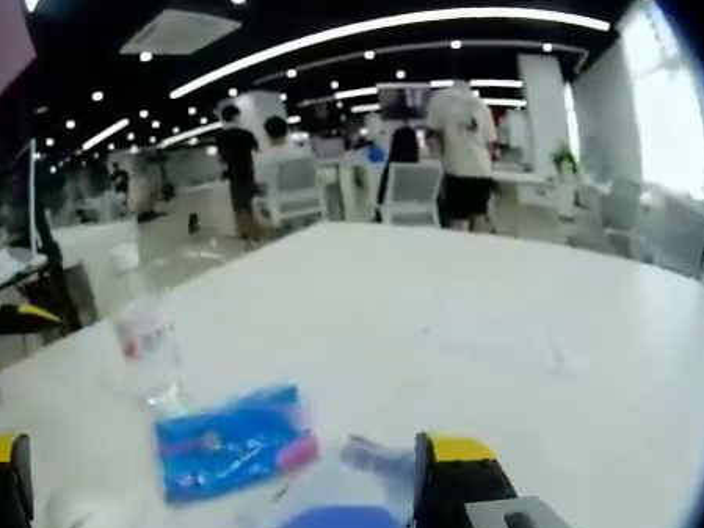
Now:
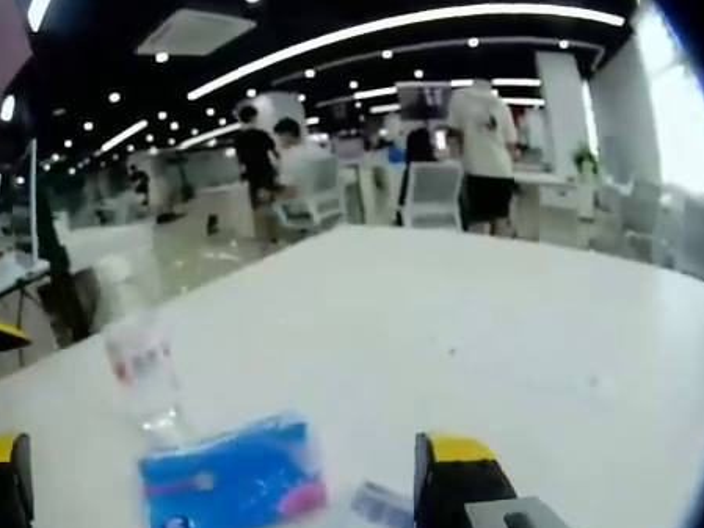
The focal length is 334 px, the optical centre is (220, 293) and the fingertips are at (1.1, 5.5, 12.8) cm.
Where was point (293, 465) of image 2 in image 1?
[287, 423]
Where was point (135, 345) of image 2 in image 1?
[145, 325]
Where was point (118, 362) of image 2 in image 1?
[128, 342]
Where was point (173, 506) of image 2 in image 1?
[185, 462]
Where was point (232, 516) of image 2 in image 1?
[237, 470]
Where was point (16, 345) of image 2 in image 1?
[44, 328]
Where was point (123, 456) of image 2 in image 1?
[132, 427]
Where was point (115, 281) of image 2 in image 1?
[125, 269]
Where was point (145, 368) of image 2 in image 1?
[154, 345]
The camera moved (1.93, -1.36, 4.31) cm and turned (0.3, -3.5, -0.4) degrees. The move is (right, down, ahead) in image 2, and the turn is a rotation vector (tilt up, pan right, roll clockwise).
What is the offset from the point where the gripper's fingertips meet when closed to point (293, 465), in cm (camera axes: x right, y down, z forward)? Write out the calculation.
In image 1: (287, 423)
Lens distortion: too large to triangulate
Depth ~ 21.7 cm
Right of the camera ~ 5.4 cm
Down from the camera ~ 12.6 cm
From the fingertips = (right, down, depth) - fingertips = (5.4, 12.6, 21.7) - (1.1, 5.5, 12.8) = (4.3, 7.1, 8.9) cm
Is that point where the fingertips would close? no
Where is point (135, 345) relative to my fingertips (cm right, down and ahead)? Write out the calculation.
In image 1: (145, 325)
Lens distortion: small
Corrected for the turn = (145, 325) rotated by (-0.3, 3.5, 0.4) degrees = (166, 326)
Parallax in x = 166 - 135 = 31 px
Pixels from centre = 166 - 220 = -54 px
Depth = (focal length * move right - pixels from centre * move ahead) / parallax = (334 * 1.93 - (-54) * 4.31) / 31 = (644.62 - (-232.74)) / 31 = 877.36 / 31 = 28.3 cm
Right of the camera ~ -7.4 cm
Down from the camera ~ 4.6 cm
From the fingertips = (right, down, depth) - fingertips = (-7.4, 4.6, 28.3) - (1.1, 5.5, 12.8) = (-8.5, -0.9, 15.5) cm
Is that point where the fingertips would close? no
